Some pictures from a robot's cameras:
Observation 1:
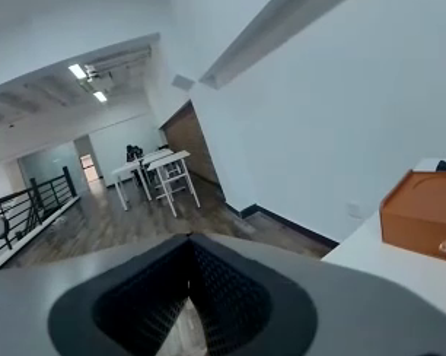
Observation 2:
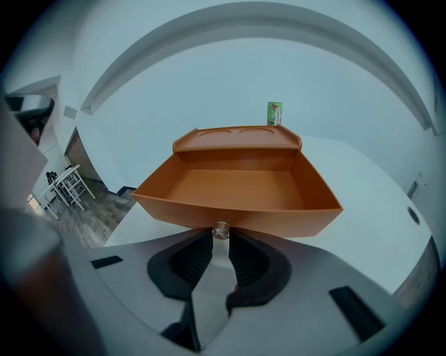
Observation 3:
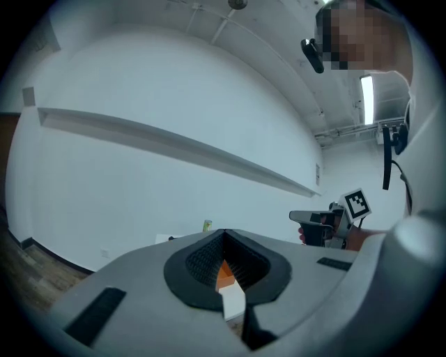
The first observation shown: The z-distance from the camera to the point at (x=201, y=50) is 1.62 m.
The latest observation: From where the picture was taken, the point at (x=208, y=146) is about 0.87 m away.
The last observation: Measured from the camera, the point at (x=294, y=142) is 1.60 m away.
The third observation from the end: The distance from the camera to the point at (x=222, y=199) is 3.13 m.
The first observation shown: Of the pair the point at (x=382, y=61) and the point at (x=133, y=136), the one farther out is the point at (x=133, y=136).
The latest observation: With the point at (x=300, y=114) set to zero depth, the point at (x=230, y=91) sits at -0.91 m.
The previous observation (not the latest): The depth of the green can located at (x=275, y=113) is 0.33 m.
